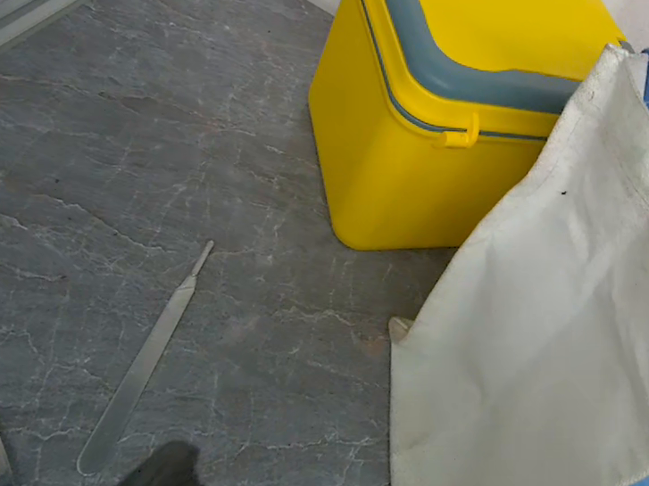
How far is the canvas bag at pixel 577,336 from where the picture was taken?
9.4 in.

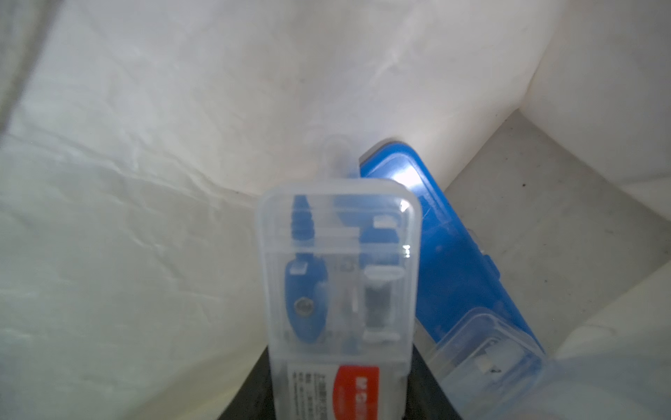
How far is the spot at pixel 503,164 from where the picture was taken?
6.1 in.

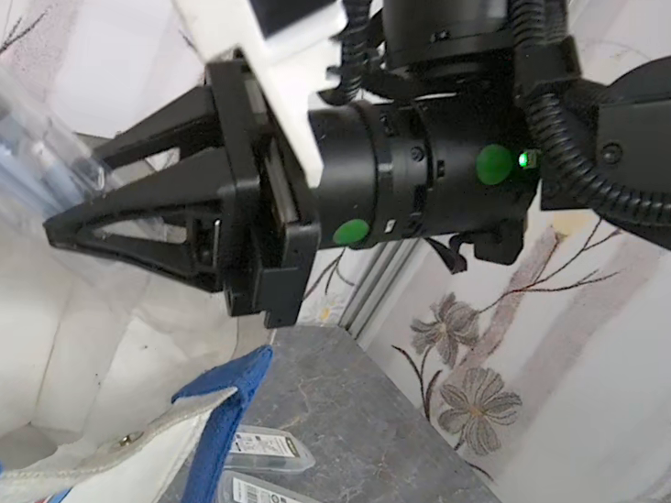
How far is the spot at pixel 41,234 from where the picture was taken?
9.0 in.

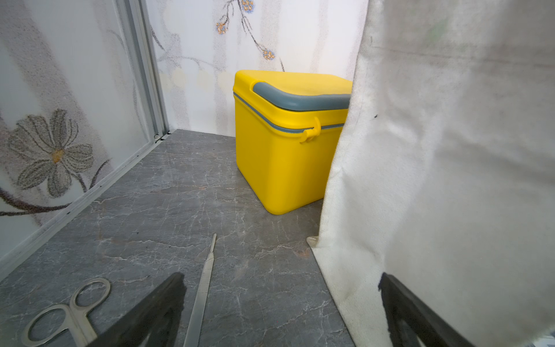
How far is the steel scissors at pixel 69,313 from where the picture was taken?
6.2 in.

